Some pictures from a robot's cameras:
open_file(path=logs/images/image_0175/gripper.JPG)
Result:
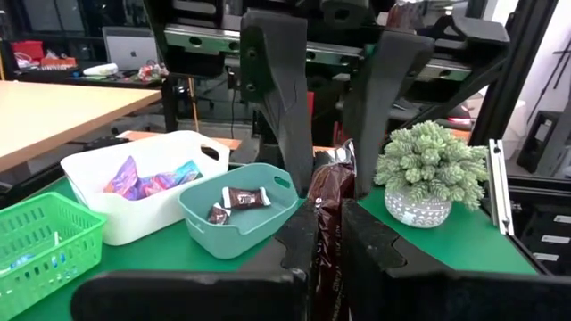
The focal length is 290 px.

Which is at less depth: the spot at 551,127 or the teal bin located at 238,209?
the teal bin located at 238,209
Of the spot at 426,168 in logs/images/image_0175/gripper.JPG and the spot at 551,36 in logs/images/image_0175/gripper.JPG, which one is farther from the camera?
the spot at 551,36 in logs/images/image_0175/gripper.JPG
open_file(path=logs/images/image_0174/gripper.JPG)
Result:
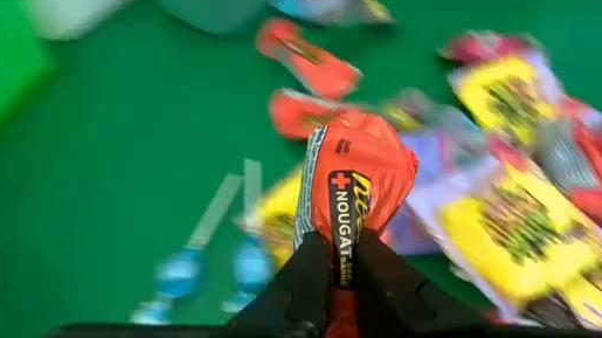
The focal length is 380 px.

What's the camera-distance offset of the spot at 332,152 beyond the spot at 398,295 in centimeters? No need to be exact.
about 5 centimeters
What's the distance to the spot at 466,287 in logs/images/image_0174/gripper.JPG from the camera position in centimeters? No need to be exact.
about 21 centimeters
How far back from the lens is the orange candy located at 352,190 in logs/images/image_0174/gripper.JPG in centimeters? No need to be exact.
about 11 centimeters
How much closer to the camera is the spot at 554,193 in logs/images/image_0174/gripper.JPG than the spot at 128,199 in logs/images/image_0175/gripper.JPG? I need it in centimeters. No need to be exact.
14 centimeters
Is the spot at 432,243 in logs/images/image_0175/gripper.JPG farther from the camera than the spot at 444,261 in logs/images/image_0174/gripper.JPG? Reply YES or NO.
YES
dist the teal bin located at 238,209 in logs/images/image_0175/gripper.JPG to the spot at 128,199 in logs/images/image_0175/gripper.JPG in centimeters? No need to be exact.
about 15 centimeters
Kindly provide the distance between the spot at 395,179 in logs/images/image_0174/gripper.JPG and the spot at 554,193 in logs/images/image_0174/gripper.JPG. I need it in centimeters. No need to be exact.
about 15 centimeters
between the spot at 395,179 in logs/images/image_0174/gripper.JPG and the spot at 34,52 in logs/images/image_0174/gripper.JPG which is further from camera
the spot at 34,52 in logs/images/image_0174/gripper.JPG
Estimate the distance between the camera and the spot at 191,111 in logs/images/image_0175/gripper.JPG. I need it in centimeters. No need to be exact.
about 250 centimeters
